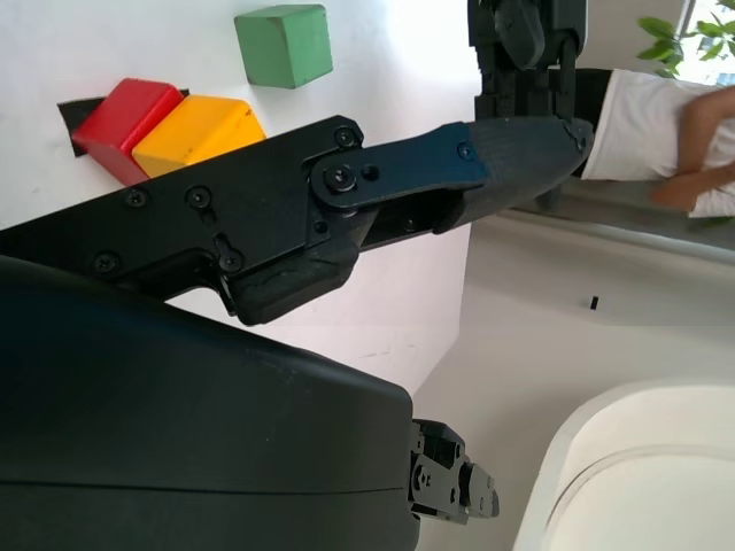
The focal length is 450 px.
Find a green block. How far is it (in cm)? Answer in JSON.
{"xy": [284, 44], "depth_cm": 31.1}
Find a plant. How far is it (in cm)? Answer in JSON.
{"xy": [655, 26], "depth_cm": 185.5}
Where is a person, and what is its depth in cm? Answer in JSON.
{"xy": [678, 142], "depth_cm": 132.1}
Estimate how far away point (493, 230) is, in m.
1.884
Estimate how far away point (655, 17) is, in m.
1.838
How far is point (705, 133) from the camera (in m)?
1.262
